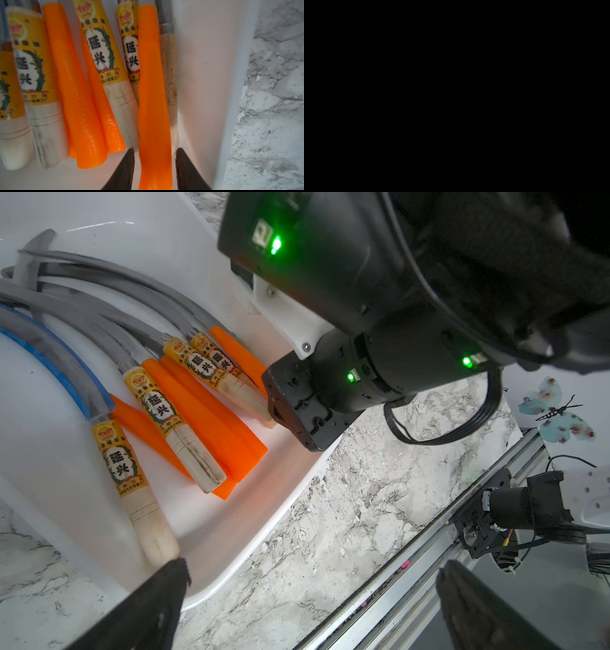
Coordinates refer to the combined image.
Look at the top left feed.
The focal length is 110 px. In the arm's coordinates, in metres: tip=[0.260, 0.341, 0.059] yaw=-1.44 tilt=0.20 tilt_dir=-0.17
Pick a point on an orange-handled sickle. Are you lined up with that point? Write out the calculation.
Orange-handled sickle: pixel (153, 82)
Going straight down, the gripper lands at: (153, 155)
Offset right in the picture ≈ -0.001 m
Offset up in the picture ≈ 0.061 m
Picture right, in the arm's axes = (cos(yaw), sin(yaw)) = (cos(-1.44), sin(-1.44)) = (0.130, -0.991)
Picture up, in the arm's axes = (-sin(yaw), cos(yaw)) = (0.991, 0.130)
Move = offset right × picture right + offset up × picture up = -0.001 × (0.130, -0.991) + 0.061 × (0.991, 0.130) = (0.060, 0.009) m
Goal = tip + move = (0.260, 0.341) + (0.060, 0.009) = (0.320, 0.350) m
Length of the move = √(0.060² + 0.009²) = 0.061 m
Lined up (within 0.02 m)? 0.061 ≥ 0.02, so no
